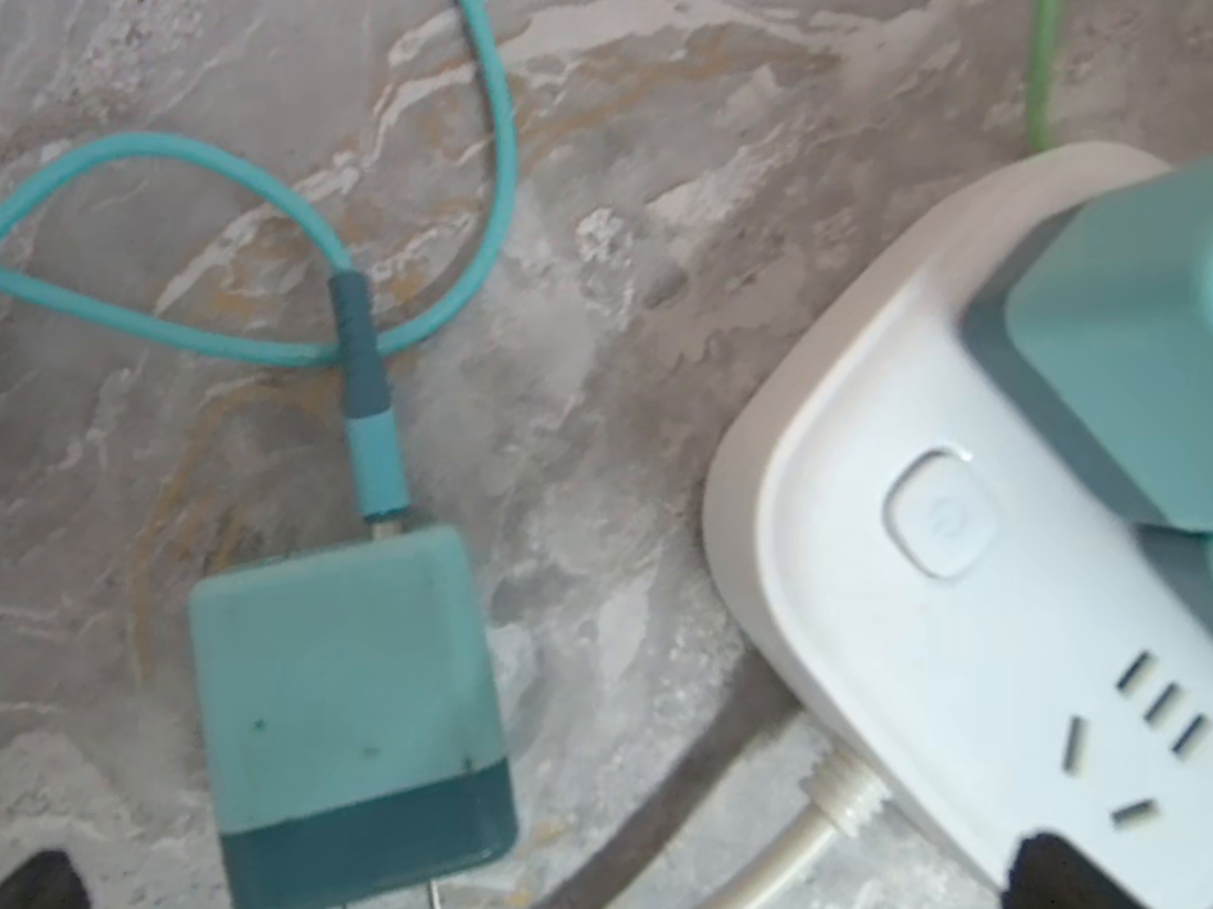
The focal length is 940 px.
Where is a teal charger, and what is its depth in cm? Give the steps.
Pixel: (353, 733)
Edge pixels: (205, 753), (495, 695)
Size in pixels = sqrt((495 - 205)**2 + (753 - 695)**2) = 296 px
True size ~ 4.0 cm
Distance = focal length * true size / size in pixels = 940 * 4.0 / 296 = 12.7 cm
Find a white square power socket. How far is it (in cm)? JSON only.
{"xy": [936, 583], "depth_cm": 13.9}
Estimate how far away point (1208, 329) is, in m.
0.101
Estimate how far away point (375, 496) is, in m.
0.141
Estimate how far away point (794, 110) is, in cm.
17.3
